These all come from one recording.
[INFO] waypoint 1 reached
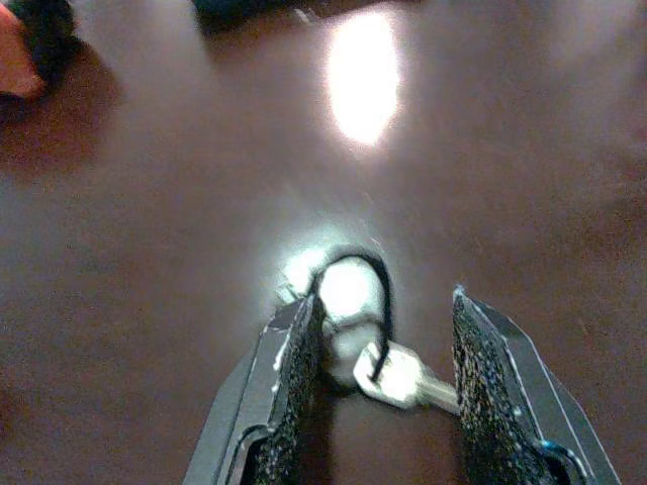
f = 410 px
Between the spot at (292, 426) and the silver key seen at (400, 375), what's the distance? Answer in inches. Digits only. 2.1
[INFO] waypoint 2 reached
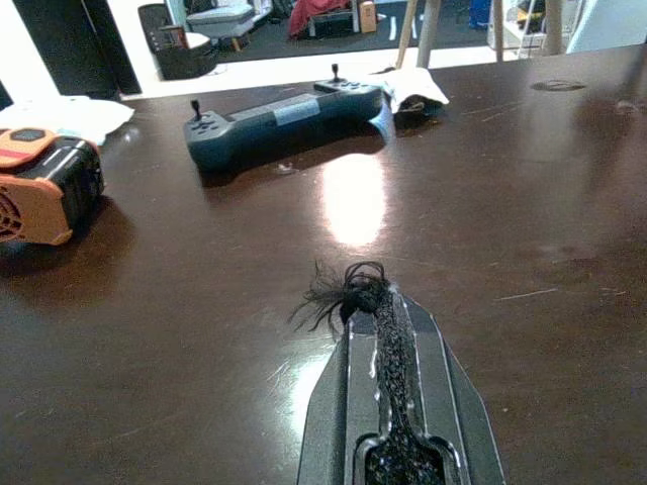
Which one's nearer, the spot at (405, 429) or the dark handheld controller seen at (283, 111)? spot at (405, 429)
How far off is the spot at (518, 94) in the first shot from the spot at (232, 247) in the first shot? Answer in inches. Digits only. 6.1
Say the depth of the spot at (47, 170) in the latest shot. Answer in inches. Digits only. 10.9
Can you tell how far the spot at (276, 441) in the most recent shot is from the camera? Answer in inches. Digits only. 6.5
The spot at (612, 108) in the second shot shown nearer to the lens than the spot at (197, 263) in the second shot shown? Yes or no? No
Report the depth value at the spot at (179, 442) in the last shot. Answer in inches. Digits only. 6.6
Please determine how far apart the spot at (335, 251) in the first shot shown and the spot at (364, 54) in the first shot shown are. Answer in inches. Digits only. 5.5
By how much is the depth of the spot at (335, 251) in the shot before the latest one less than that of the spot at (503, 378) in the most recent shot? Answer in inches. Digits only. 1.0
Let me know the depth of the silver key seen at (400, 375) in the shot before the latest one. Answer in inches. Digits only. 4.8
